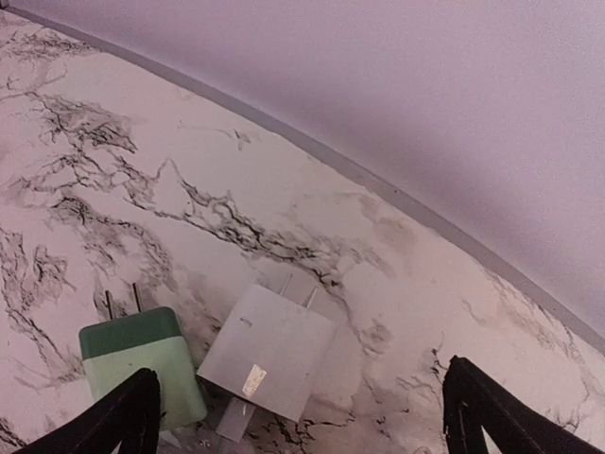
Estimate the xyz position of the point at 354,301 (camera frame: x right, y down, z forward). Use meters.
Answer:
(0.030, 0.038, 0.159)

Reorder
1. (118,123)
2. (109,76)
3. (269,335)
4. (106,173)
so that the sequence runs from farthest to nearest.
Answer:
(109,76) → (118,123) → (106,173) → (269,335)

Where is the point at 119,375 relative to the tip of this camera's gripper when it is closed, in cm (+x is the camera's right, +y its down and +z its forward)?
(-6.3, 0.1, 0.2)

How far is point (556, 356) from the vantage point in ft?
0.535

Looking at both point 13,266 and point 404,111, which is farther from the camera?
point 404,111

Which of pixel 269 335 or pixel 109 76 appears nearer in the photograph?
pixel 269 335

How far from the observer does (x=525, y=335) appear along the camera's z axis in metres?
0.167

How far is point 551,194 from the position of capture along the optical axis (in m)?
0.161

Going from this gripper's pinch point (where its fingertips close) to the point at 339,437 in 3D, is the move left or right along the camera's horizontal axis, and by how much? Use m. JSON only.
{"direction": "right", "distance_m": 0.019}

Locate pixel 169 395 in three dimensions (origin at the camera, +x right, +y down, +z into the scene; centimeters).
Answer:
(-4.3, 5.9, 9.6)

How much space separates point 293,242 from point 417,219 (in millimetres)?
83

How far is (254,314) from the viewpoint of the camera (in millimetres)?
121

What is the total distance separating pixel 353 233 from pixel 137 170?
128 mm

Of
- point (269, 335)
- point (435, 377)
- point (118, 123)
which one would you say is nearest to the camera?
point (269, 335)

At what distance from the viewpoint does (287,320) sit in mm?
122

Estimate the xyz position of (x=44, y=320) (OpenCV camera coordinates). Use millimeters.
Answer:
(-119, 45, 119)

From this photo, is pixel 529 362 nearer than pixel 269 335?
No

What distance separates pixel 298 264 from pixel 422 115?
0.376 feet

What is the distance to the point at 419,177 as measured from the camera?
21.2 cm

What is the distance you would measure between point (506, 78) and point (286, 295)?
16.0 cm

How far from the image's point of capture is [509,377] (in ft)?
0.494

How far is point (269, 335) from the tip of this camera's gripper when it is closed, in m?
0.028

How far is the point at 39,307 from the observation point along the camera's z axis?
0.121 m

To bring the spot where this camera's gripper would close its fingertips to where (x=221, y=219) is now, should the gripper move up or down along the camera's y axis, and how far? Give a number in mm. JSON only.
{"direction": "up", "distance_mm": 54}

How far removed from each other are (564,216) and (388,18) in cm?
16.5

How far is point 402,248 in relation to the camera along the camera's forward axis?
18.1 centimetres

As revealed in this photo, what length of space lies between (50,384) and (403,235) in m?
0.202
